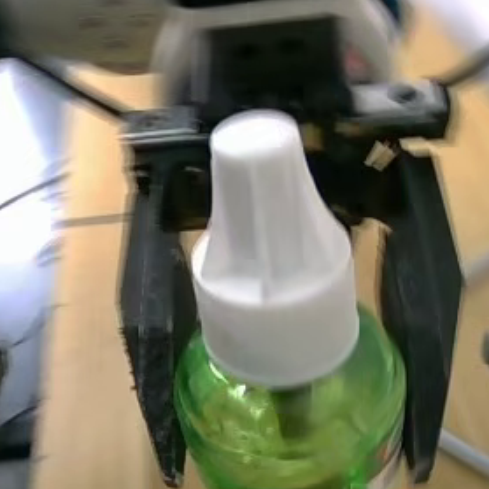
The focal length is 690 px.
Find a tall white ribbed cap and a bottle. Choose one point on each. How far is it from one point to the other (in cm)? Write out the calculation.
Tall white ribbed cap: at (270, 260), depth ≈ 9.9 cm
Bottle: at (290, 375), depth ≈ 10.9 cm
Difference in the image plane ≈ 1.8 cm
Depth difference = 10.9 − 9.9 = 1.0 cm
Total distance = √(difference in the image plane² + depth difference²) = √(1.8² + 1.0²) = 2.1 cm
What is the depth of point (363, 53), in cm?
16.8
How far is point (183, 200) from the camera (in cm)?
16.9
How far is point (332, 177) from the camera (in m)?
0.17
